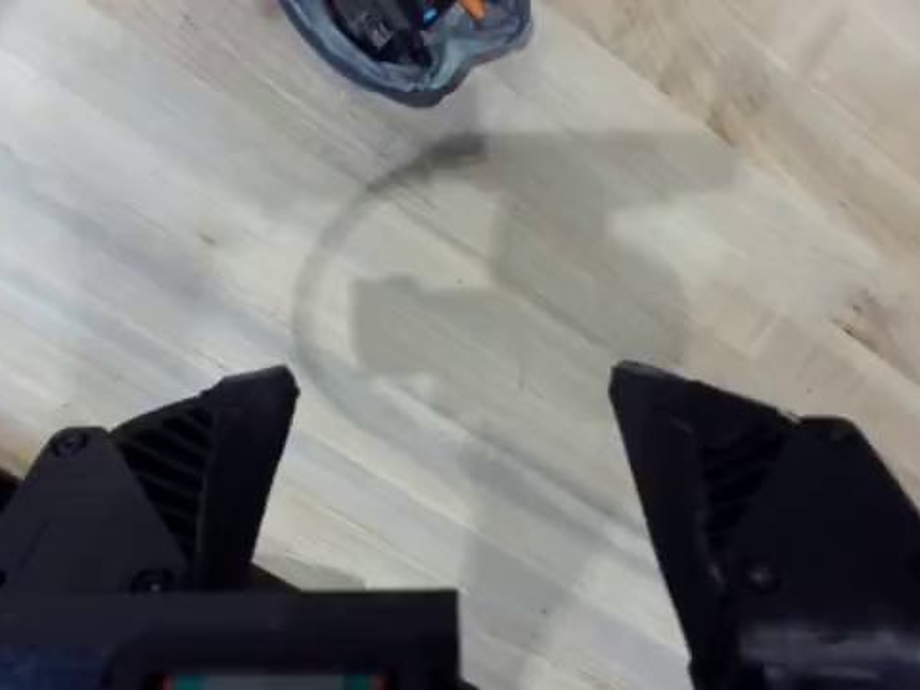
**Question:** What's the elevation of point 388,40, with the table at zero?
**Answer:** ~2.6 cm.

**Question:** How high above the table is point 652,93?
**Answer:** ~0.0 cm.

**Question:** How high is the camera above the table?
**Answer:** ~40.6 cm.

